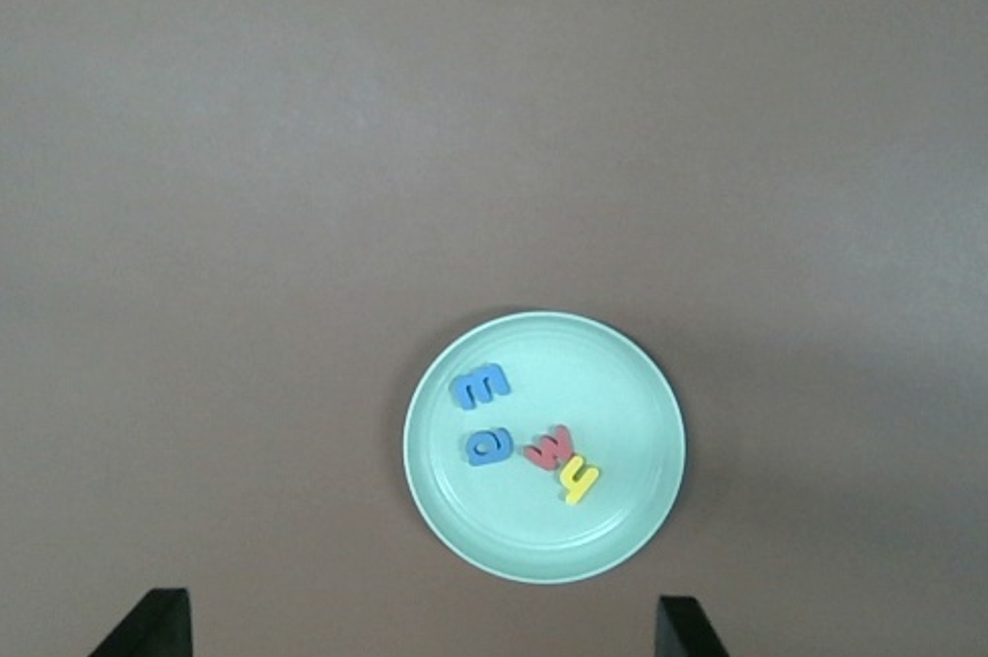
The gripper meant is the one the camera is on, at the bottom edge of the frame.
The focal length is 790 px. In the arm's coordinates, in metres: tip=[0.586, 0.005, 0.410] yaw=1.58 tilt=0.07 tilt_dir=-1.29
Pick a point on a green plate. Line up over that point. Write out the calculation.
Green plate: at (575, 374)
Going straight down, the gripper lands at: (501, 361)
Gap right in the picture ≈ 0.053 m
Gap up in the picture ≈ -0.009 m
Picture right, in the arm's axes = (cos(yaw), sin(yaw)) = (cos(1.58), sin(1.58)) = (-0.009, 1.000)
Picture up, in the arm's axes = (-sin(yaw), cos(yaw)) = (-1.000, -0.009)
Move = gap right · picture right + gap up · picture up = 0.053 · (-0.009, 1.000) + (-0.009) · (-1.000, -0.009) = (0.009, 0.053) m
New position = tip + move = (0.586, 0.005) + (0.009, 0.053) = (0.595, 0.058) m
Distance to move = √(0.009² + 0.053²) = 0.054 m
Lined up before moving (within 0.02 m)? 0.054 ≥ 0.02, so no
